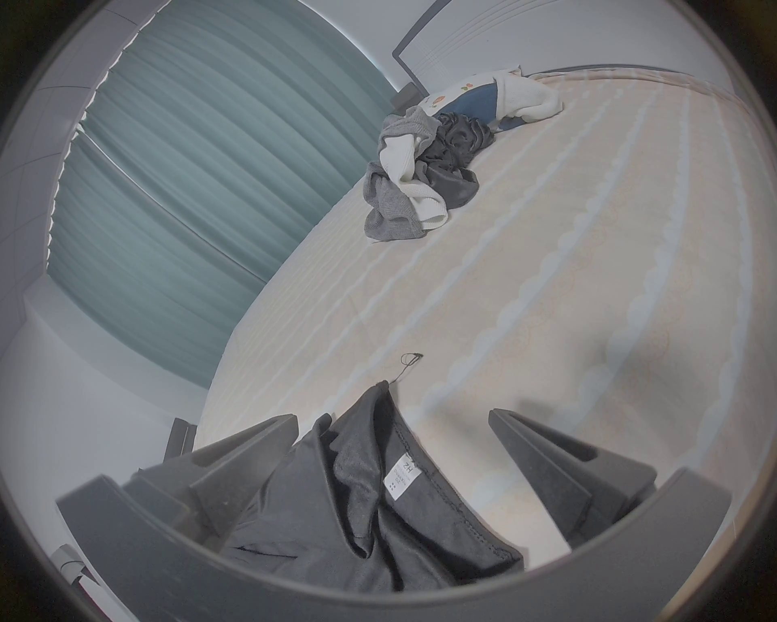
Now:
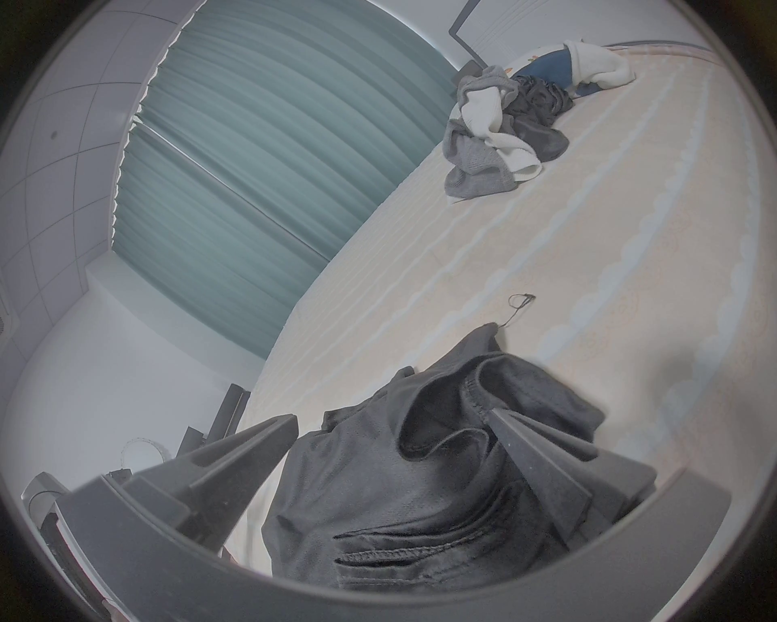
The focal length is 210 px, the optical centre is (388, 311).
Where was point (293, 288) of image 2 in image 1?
[231, 312]
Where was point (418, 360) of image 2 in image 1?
[335, 407]
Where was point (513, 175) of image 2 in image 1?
[421, 224]
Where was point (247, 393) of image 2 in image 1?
[192, 426]
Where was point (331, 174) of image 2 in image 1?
[267, 194]
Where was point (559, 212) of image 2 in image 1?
[454, 269]
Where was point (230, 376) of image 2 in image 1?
[173, 410]
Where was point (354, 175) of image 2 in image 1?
[290, 195]
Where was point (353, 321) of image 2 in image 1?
[285, 360]
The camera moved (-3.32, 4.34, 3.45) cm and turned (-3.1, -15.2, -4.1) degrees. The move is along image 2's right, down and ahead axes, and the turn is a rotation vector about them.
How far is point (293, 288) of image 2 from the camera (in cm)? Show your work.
Match in image 1: (231, 312)
Lens distortion: too large to triangulate
Depth by eye ≈ 182.1 cm
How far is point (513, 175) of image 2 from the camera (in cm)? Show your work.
Match in image 1: (421, 224)
Lens distortion: too large to triangulate
Depth by eye ≈ 21.6 cm
